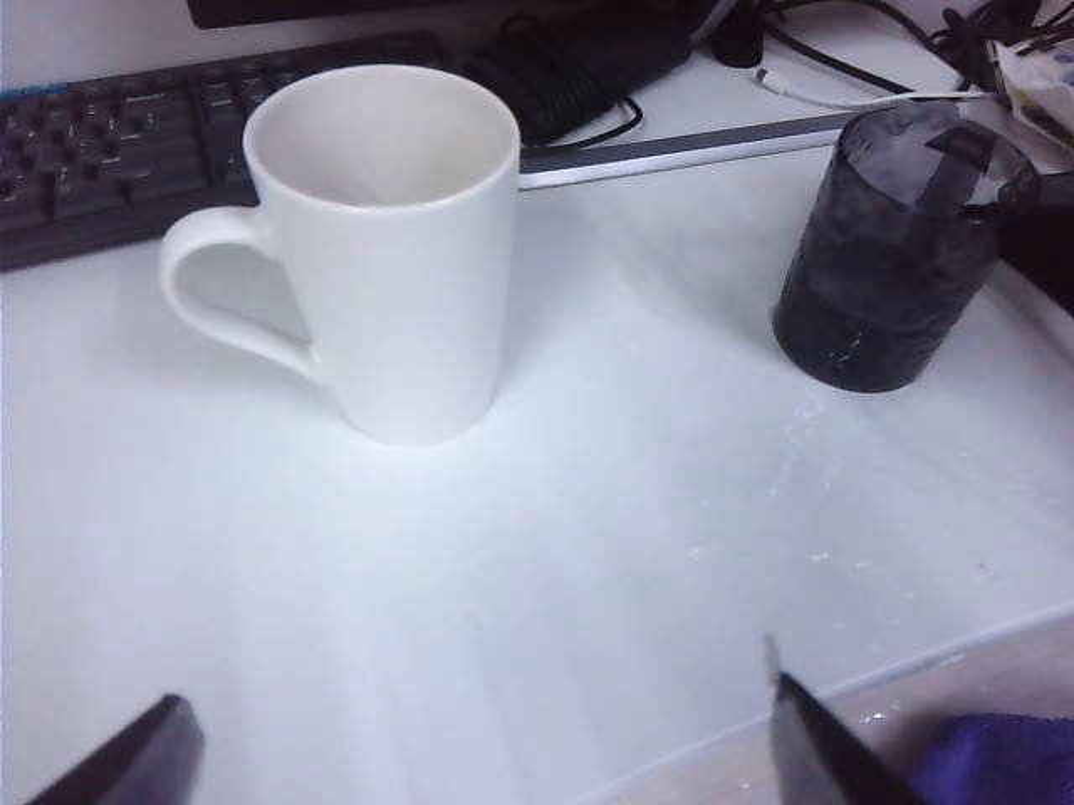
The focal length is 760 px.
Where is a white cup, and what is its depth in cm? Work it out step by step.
Location: (386, 163)
Opposite edges: (296, 370), (472, 85)
Span in the image = √((472 - 296)² + (370 - 85)²) = 335 px
True span ≈ 12.6 cm
Distance = focal length × true span / span in the image = 760 × 12.6 / 335 = 28.6 cm
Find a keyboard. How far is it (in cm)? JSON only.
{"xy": [106, 158], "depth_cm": 38.7}
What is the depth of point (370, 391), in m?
0.29
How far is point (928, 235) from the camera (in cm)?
28.0
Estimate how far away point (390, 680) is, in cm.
25.7
